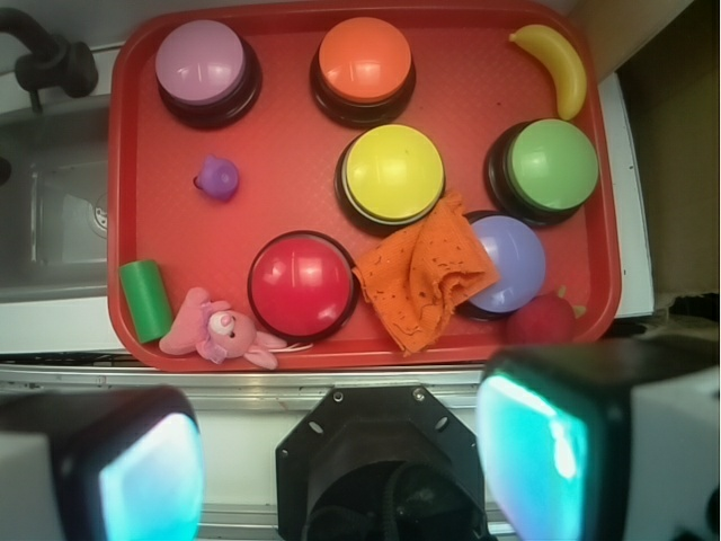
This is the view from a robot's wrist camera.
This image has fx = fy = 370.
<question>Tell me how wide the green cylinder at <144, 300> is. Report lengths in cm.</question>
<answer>approximately 2.9 cm</answer>
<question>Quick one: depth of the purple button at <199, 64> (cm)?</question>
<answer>approximately 27.8 cm</answer>
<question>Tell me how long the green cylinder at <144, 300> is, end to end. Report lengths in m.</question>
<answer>approximately 0.061 m</answer>
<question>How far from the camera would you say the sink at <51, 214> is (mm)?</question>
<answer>approximately 306 mm</answer>
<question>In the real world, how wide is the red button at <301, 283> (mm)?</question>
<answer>approximately 78 mm</answer>
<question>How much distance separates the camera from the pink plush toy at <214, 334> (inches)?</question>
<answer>approximately 10.5 in</answer>
